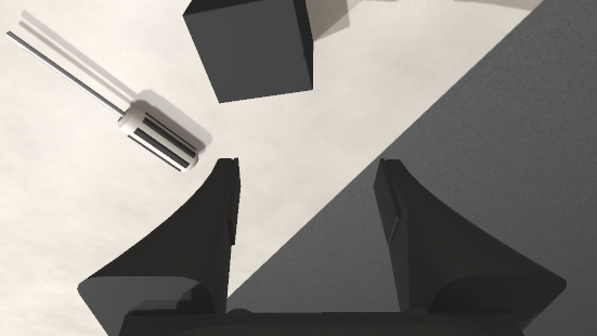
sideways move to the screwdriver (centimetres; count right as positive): -10.0
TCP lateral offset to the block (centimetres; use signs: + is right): -2.0
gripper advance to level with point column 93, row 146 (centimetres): 11.5
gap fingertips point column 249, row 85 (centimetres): 6.4
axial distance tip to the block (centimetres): 5.9
